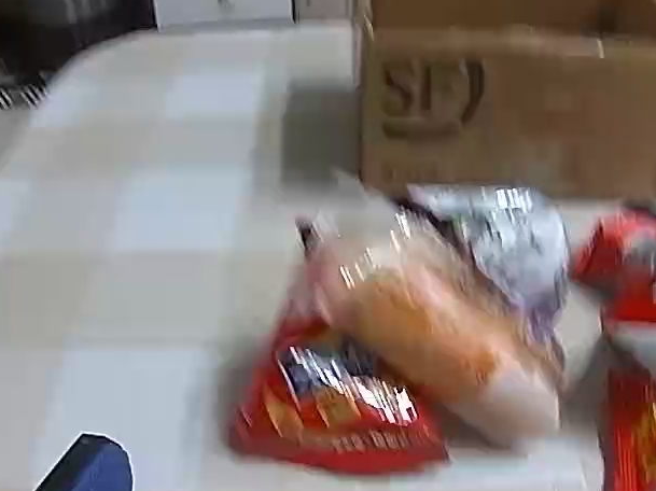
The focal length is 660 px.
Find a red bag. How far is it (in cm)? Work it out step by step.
Location: (329, 411)
Edges: (261, 361), (445, 448)
Apparent span = √((445 - 261)² + (448 - 361)²) = 204 px
Physical span ≈ 9.2 cm
Distance = focal length × physical span / apparent span = 660 × 9.2 / 204 = 29.8 cm
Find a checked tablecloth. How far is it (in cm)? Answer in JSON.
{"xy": [167, 244], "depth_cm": 42.4}
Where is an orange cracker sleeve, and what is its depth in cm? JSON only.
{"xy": [447, 341], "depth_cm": 26.7}
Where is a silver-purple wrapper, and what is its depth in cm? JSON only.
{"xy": [512, 244], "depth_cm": 29.8}
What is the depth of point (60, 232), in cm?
42.9
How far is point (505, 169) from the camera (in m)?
0.427
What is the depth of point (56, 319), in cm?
36.5
